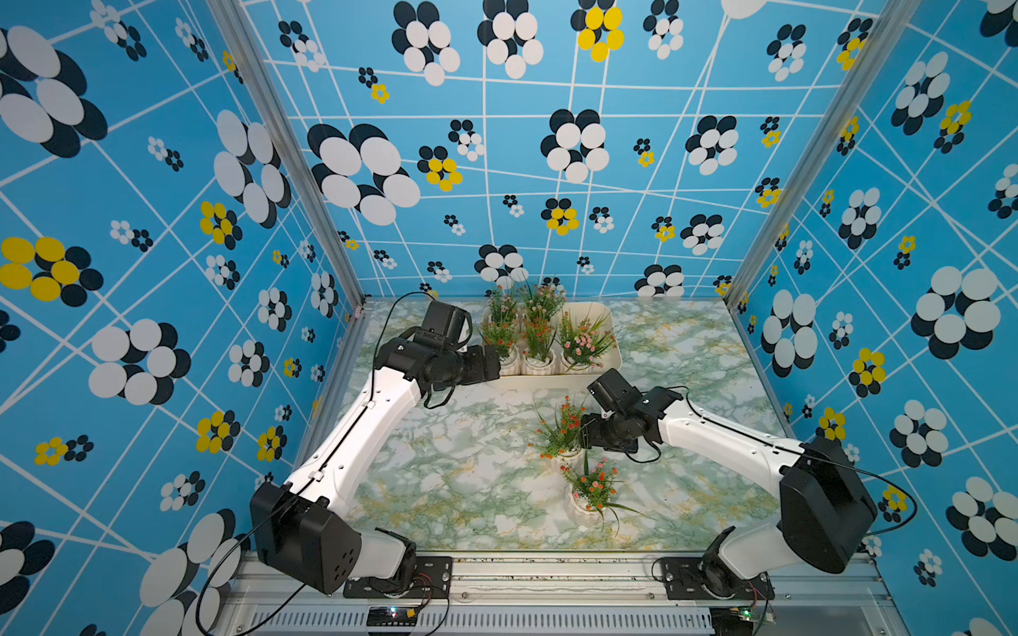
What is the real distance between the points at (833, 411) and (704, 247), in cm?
51.6
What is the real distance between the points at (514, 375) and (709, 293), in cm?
70.9
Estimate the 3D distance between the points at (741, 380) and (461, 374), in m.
0.79
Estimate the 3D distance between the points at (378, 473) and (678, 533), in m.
0.66
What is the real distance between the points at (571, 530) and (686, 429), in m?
0.39
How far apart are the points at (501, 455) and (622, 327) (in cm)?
53.2
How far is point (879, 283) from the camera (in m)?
0.76
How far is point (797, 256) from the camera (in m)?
0.98
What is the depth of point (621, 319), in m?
1.18
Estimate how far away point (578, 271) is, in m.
1.20
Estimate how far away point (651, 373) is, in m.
1.06
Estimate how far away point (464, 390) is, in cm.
103.1
